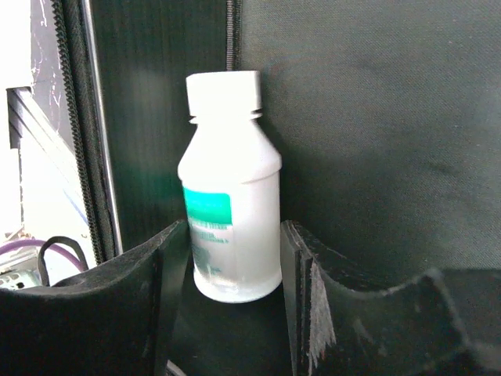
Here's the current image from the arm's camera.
The white bottle is roughly 4 centimetres across.
Tip to tip, the white bottle measures about 10 centimetres.
The distance from the camera to the white bottle comes out to 12 centimetres.
